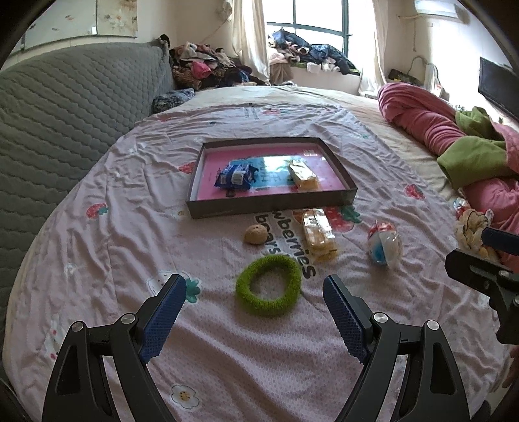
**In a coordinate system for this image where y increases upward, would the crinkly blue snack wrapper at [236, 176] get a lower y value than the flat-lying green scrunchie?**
No

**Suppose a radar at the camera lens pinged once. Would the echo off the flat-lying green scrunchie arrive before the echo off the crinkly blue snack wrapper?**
Yes

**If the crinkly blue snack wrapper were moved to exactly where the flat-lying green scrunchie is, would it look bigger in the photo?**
Yes

